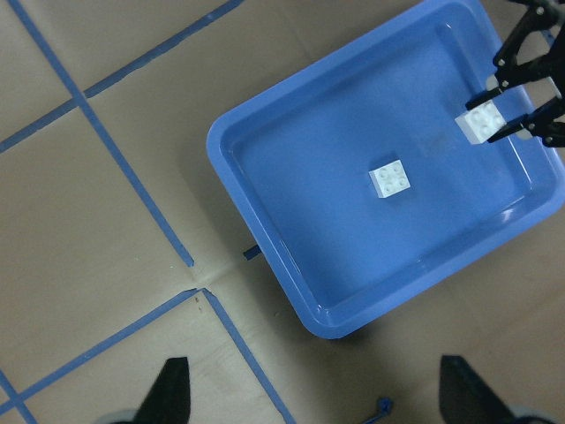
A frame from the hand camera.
How far back from the lens is the spot at pixel (x=304, y=93)? (Unit: mm) A rough figure will do. Number only. 444
How far back from the lens is the spot at pixel (x=11, y=241)? (Unit: mm) A rough figure will do. Number only. 443
How far back from the lens is the spot at pixel (x=541, y=72)? (Unit: mm) A rough figure will do. Number only. 345
How far back from the lens is the spot at pixel (x=339, y=79)? (Unit: mm) A rough figure will do. Number only. 454
How far back from the lens is the spot at pixel (x=185, y=220)? (Unit: mm) A rough figure will do. Number only. 454
